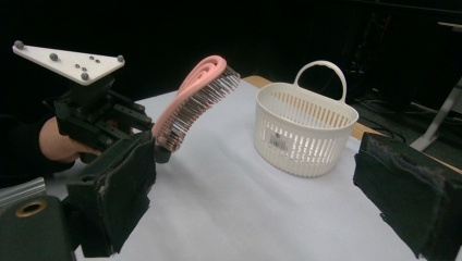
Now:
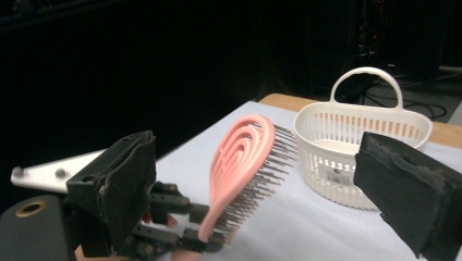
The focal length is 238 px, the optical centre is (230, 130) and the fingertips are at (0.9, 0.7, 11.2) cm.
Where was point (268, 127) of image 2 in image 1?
[220, 61]
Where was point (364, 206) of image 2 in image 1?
[292, 171]
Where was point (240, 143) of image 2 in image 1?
[201, 73]
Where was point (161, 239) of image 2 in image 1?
[121, 136]
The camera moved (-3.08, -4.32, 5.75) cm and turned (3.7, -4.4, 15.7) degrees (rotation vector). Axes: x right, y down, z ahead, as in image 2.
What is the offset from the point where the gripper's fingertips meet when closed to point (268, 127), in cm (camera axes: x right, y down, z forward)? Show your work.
In image 1: (220, 61)
Lens distortion: small
Without the rotation = (220, 61) rotated by (-3.7, 4.4, -15.7) degrees = (222, 80)
Parallax in y = 80 - 127 = -47 px
Pixels from centre = 80 - 130 = -50 px
Depth = (focal length * move down - pixels from centre * move ahead) / parallax = (238 * (-4.32) - (-50) * 5.75) / (-47) = (-1028.16 - (-287.5)) / (-47) = -740.66 / (-47) = 15.8 cm
Right of the camera = (x - centre x) * depth / focal length = (268 - 230) * 15.8 / 238 = 2.5 cm
Down from the camera = (y - centre y) * depth / focal length = (127 - 130) * 15.8 / 238 = -0.2 cm
From the fingertips = (right, down, depth) - fingertips = (2.5, -0.2, 15.8) - (0.9, 0.7, 11.2) = (1.6, -0.9, 4.6) cm
Between the fingers? no
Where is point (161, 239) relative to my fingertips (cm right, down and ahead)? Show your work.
In image 1: (121, 136)
Lens distortion: small
Without the rotation = (121, 136) rotated by (-3.7, 4.4, -15.7) degrees = (149, 177)
Parallax in y = 177 - 239 = -62 px
Pixels from centre = 177 - 130 = 47 px
Depth = (focal length * move down - pixels from centre * move ahead) / parallax = (238 * (-4.32) - 47 * 5.75) / (-62) = (-1028.16 - 270.25) / (-62) = -1298.41 / (-62) = 20.9 cm
Right of the camera ~ -6.1 cm
Down from the camera ~ 9.8 cm
From the fingertips = (right, down, depth) - fingertips = (-6.1, 9.8, 20.9) - (0.9, 0.7, 11.2) = (-7.0, 9.1, 9.7) cm
Between the fingers? no
